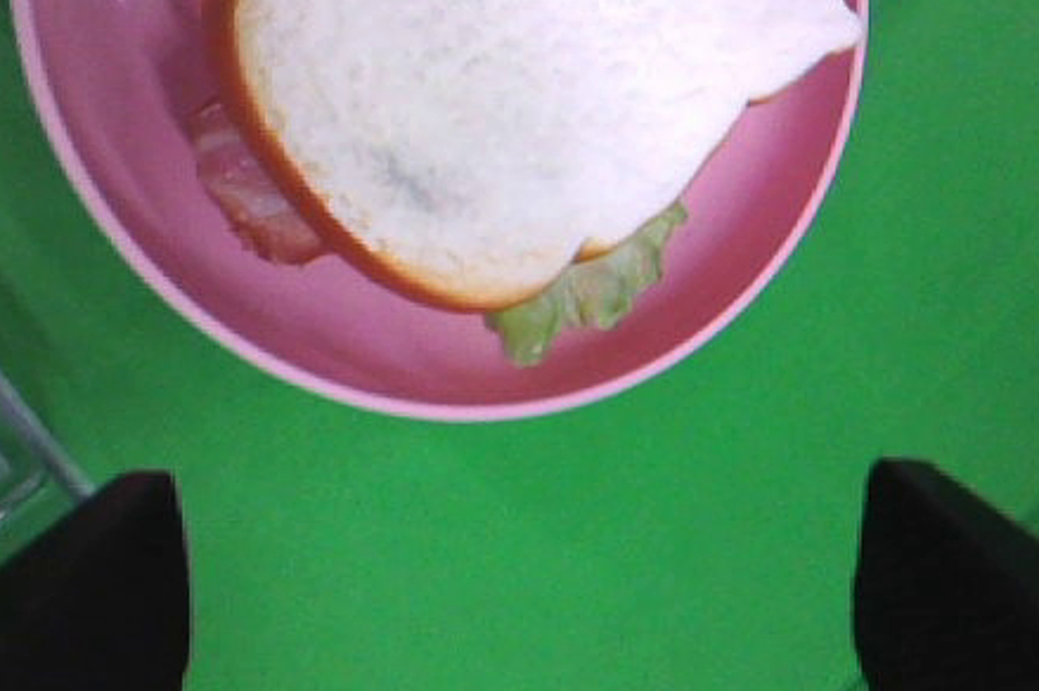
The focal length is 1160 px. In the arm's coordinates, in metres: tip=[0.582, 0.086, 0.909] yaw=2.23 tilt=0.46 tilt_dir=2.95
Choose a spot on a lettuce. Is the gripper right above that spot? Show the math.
Lettuce: pixel (595, 292)
Spot straight below the gripper: (265, 336)
Offset right in the picture ≈ 0.075 m
Offset up in the picture ≈ 0.010 m
Picture right, in the arm's axes = (cos(yaw), sin(yaw)) = (cos(2.23), sin(2.23)) = (-0.612, 0.790)
Picture up, in the arm's axes = (-sin(yaw), cos(yaw)) = (-0.790, -0.612)
Move = offset right × picture right + offset up × picture up = 0.075 × (-0.612, 0.790) + 0.010 × (-0.790, -0.612) = (-0.054, 0.053) m
New position = tip + move = (0.582, 0.086) + (-0.054, 0.053) = (0.528, 0.139) m
Distance to move = √((-0.054)² + 0.053²) = 0.076 m
Lined up (within 0.02 m)? 0.076 ≥ 0.02, so no
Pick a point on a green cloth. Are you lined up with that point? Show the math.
Green cloth: pixel (540, 637)
Spot straight below the gripper: (265, 336)
Offset right in the picture ≈ 0.081 m
Offset up in the picture ≈ -0.090 m
Picture right, in the arm's axes = (cos(yaw), sin(yaw)) = (cos(2.23), sin(2.23)) = (-0.612, 0.790)
Picture up, in the arm's axes = (-sin(yaw), cos(yaw)) = (-0.790, -0.612)
Move = offset right × picture right + offset up × picture up = 0.081 × (-0.612, 0.790) + (-0.090) × (-0.790, -0.612) = (0.022, 0.119) m
New position = tip + move = (0.582, 0.086) + (0.022, 0.119) = (0.604, 0.205) m
Distance to move = √(0.022² + 0.119²) = 0.121 m
Lined up (within 0.02 m)? 0.121 ≥ 0.02, so no
